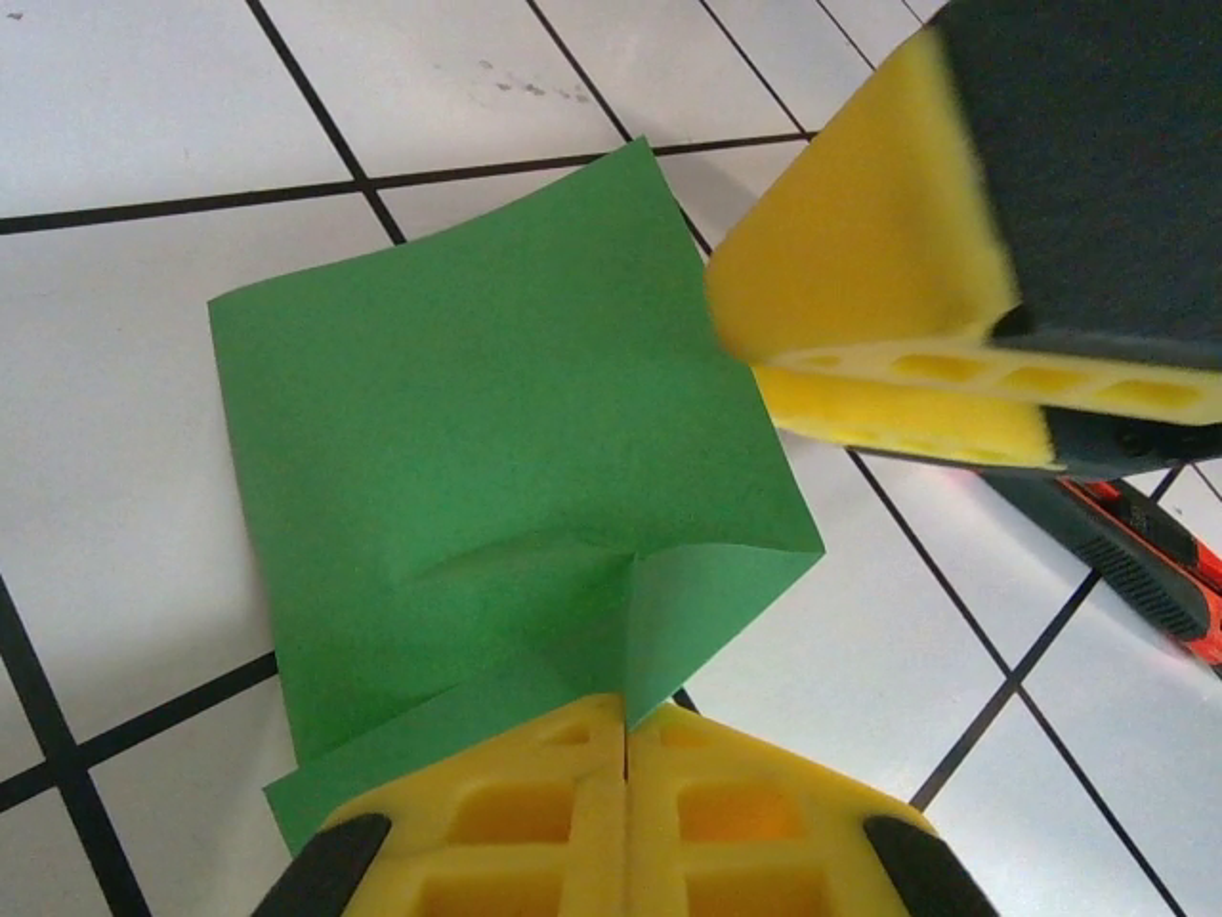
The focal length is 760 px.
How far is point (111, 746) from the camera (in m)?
0.12
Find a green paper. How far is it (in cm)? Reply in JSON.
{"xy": [489, 411], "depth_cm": 16.2}
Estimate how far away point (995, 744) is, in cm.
20.1
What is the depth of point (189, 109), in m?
0.18
